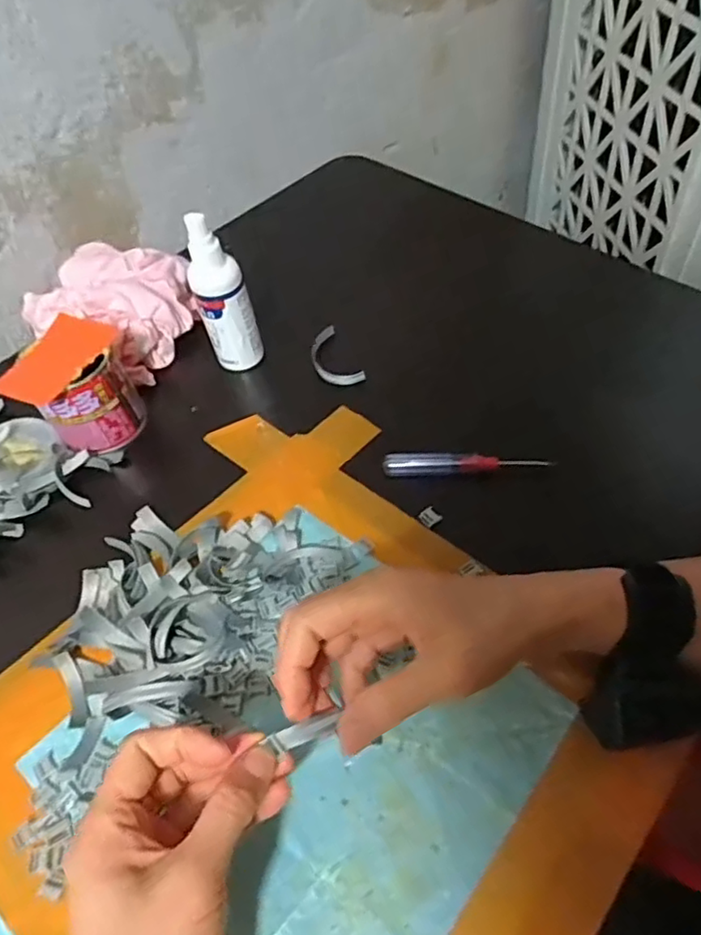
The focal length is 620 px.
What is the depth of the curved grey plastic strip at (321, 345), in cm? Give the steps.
Edges: (320, 331), (356, 385)
True span parallel to the image plane: about 5.6 cm
Apparent span = sqrt((356 - 320)^2 + (385 - 331)^2) = 65 px
Distance = focal length * true span / apparent span = 620 * 5.6 / 65 = 53.4 cm
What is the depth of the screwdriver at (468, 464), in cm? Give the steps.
Edges: (382, 465), (553, 465)
True span parallel to the image plane: about 12.6 cm
Apparent span = 553 - 382 = 171 px
Distance = focal length * true span / apparent span = 620 * 12.6 / 171 = 45.7 cm
